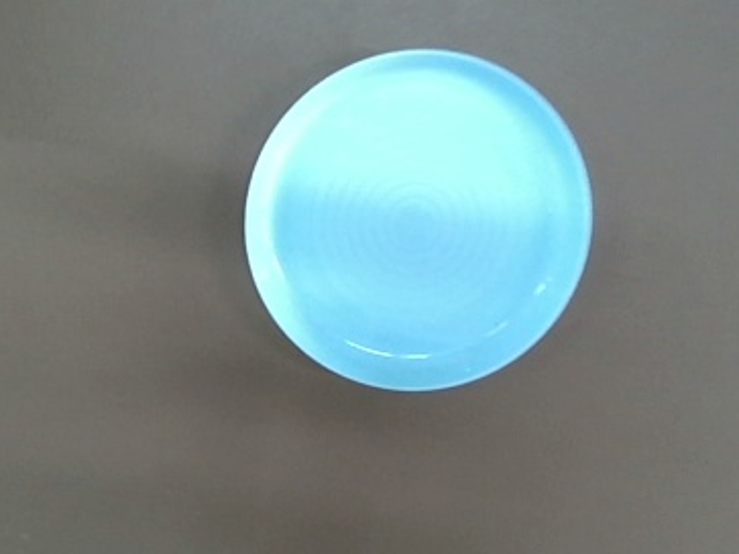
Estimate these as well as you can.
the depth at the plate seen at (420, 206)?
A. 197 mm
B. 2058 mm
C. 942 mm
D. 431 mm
D. 431 mm

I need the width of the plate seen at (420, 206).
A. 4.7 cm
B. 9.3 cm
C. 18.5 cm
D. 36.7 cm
C. 18.5 cm

